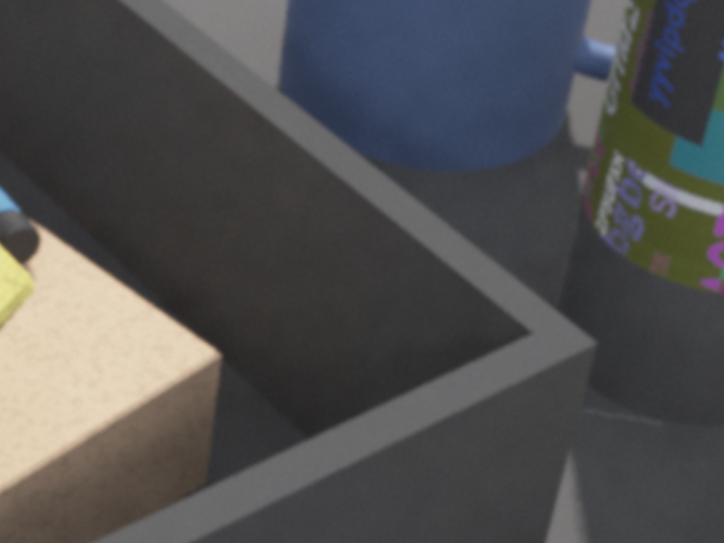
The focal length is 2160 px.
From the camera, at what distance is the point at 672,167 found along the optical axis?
0.48m

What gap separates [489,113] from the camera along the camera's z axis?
57.4 centimetres

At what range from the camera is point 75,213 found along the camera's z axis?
538mm

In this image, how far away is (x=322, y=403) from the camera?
0.48m

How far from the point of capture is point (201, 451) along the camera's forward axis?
46.4 cm
